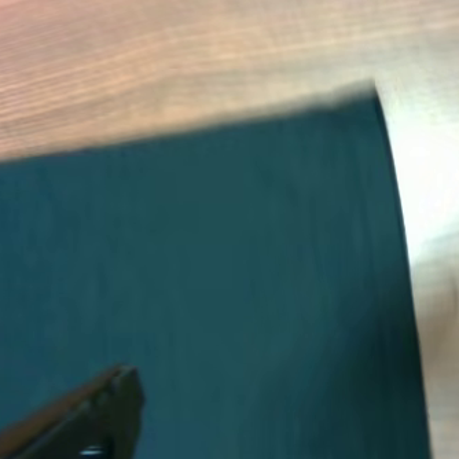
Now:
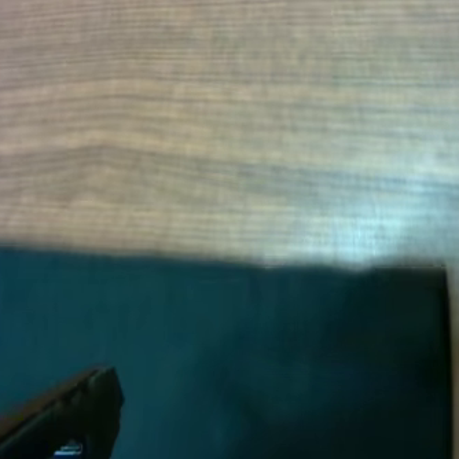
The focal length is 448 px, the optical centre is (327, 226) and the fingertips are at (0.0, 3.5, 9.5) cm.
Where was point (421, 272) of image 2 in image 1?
[359, 85]
